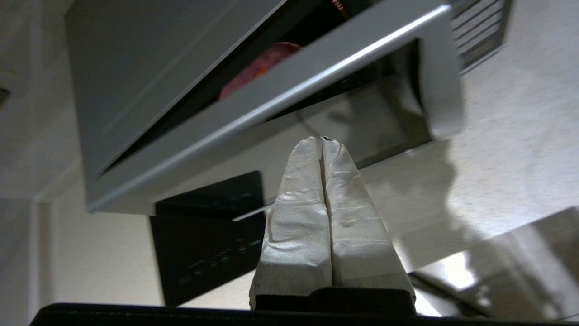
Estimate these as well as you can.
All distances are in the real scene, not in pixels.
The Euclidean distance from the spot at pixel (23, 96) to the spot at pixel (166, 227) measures 428 mm.
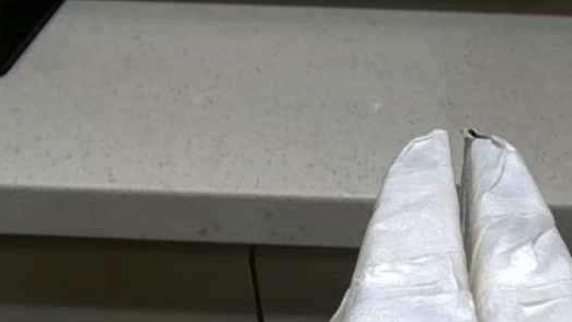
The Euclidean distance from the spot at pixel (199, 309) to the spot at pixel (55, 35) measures 223 mm.
